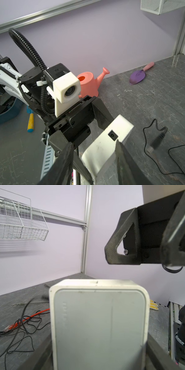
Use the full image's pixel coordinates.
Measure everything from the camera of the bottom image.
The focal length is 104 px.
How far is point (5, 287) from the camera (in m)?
0.53
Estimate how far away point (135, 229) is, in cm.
13.2
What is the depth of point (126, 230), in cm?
11.6
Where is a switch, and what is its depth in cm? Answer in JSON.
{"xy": [99, 321], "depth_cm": 7.2}
